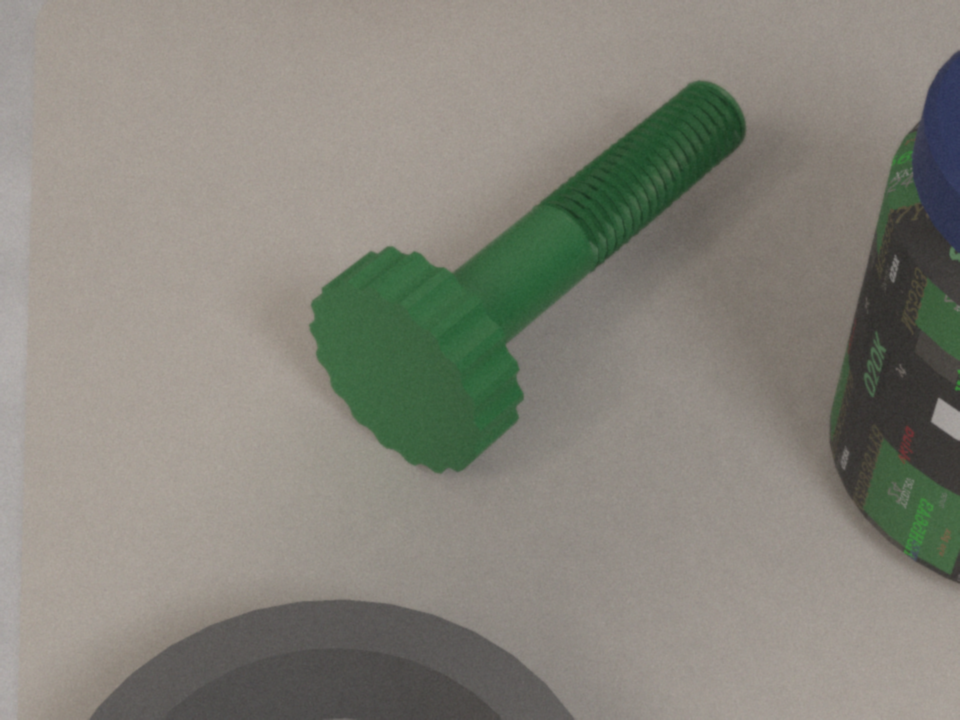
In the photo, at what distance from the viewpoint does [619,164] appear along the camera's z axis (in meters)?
0.425

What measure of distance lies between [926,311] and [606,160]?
10.3 centimetres

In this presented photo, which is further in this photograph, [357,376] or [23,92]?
[23,92]

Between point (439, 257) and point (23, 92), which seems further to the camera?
point (23, 92)

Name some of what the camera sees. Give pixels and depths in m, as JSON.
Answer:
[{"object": "bolt", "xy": [446, 332], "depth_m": 0.371}]

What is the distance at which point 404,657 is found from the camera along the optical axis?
0.343 meters

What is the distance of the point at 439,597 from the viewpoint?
381 mm

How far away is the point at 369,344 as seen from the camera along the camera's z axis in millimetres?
388

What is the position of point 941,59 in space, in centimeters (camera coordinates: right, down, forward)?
(12.4, -8.1, 50.6)

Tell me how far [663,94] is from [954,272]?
168 mm

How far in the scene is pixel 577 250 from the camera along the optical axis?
409 mm

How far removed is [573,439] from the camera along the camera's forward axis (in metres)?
0.411

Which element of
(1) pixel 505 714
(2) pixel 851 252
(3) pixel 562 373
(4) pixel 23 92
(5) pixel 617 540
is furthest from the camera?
(4) pixel 23 92

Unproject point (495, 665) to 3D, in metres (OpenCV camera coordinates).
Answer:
(0.003, 0.056, 0.342)

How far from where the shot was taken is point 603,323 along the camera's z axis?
0.435 meters

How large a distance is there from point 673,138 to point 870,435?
3.64 inches

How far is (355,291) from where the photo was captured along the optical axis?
1.245 feet

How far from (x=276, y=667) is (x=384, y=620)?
0.071 feet
